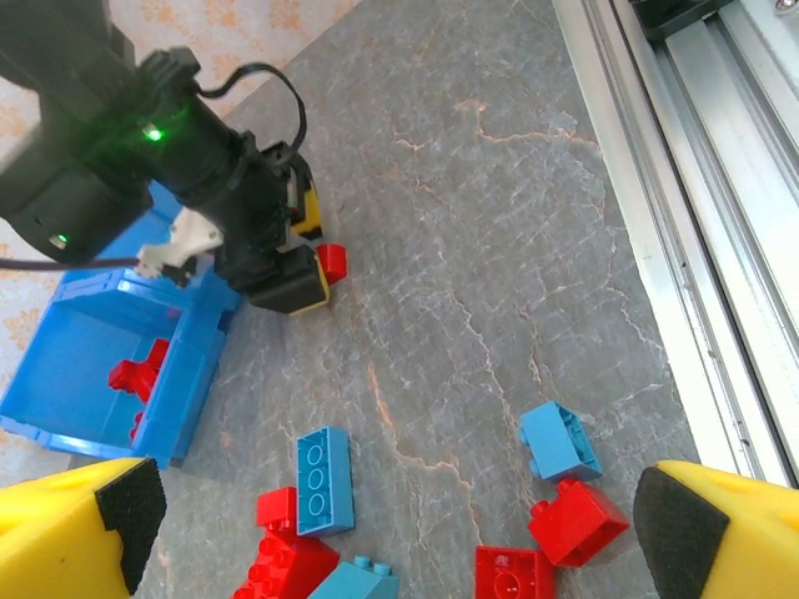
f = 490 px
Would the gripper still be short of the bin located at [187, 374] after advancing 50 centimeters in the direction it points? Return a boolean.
False
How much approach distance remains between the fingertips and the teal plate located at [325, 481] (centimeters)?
Roughly 16.4 centimeters.
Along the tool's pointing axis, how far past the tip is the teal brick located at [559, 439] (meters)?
Roughly 0.105 meters.
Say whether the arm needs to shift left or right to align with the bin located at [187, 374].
Left.
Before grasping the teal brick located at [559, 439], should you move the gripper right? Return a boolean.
True
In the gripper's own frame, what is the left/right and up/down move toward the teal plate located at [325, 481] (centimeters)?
4.8 centimeters to the left, 17.1 centimeters down.
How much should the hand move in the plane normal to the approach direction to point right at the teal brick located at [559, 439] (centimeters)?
7.3 centimeters to the right, 8.3 centimeters down.
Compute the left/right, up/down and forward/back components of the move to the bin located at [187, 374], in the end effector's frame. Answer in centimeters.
19.7 centimeters to the left, 18.8 centimeters down, 30.7 centimeters forward.
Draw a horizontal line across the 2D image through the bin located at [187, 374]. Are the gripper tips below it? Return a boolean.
True.
